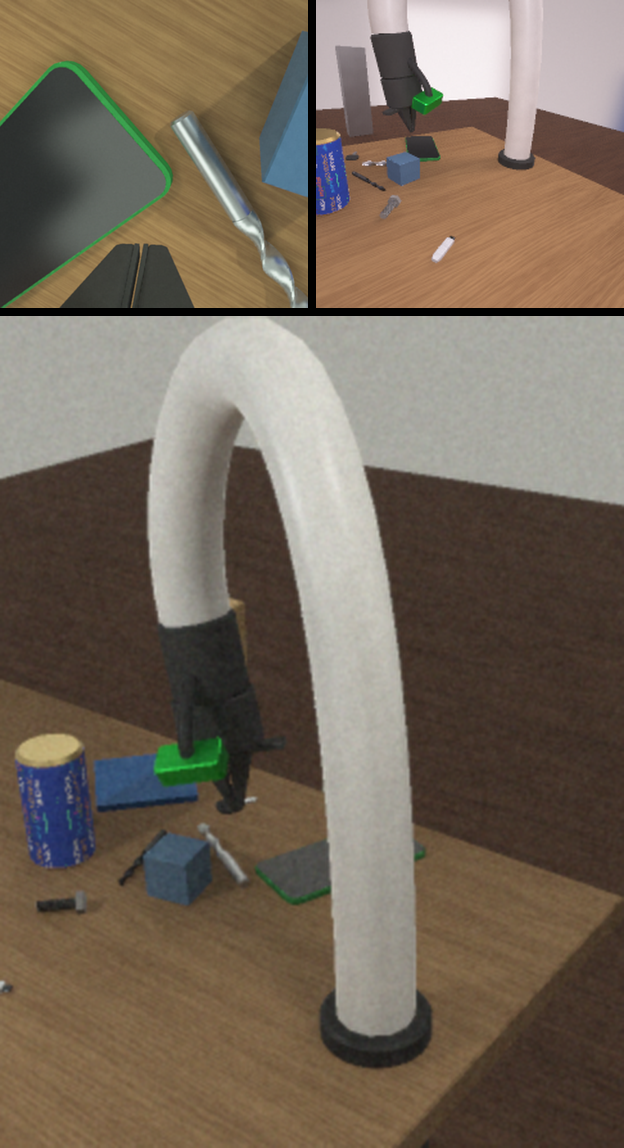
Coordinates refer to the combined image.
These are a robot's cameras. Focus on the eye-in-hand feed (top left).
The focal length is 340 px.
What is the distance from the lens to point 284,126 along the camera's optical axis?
9.9 centimetres

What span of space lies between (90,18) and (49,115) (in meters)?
0.047

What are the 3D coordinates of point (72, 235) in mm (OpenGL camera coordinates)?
(-43, -43, -183)

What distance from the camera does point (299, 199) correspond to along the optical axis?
151mm

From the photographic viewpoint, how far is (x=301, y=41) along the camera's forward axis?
0.119 meters

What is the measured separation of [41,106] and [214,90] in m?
0.079

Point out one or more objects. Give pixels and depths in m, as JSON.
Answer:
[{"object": "phone", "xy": [41, 188], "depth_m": 0.177}]

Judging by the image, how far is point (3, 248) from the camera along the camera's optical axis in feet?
0.657

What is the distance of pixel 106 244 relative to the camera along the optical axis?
19.0 centimetres

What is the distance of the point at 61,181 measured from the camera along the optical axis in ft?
0.565

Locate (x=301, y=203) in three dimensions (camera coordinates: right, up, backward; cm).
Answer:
(6.8, -2.2, -15.1)

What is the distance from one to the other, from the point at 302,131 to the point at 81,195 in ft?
0.371

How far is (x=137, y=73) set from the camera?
0.493 ft

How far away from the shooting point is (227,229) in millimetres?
167

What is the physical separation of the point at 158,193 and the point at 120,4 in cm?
8.4
